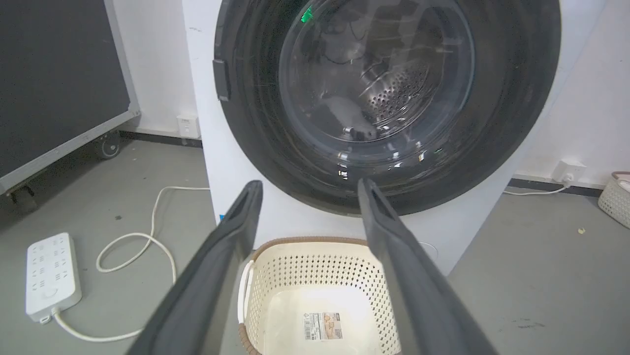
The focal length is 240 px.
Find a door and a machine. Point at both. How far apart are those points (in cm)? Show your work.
Door: at (383, 98), depth ≈ 44.1 cm
Machine: at (310, 184), depth ≈ 45.9 cm
Offset in the image plane ≈ 20.8 cm
Depth offset = 45.9 − 44.1 = 1.8 cm
Total distance = √(offset in the image plane² + depth offset²) = √(20.8² + 1.8²) = 20.9 cm
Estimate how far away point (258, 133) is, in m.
0.426
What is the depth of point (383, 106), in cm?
44.8
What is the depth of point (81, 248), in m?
0.641
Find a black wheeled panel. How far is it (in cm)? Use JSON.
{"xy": [53, 74], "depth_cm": 69.9}
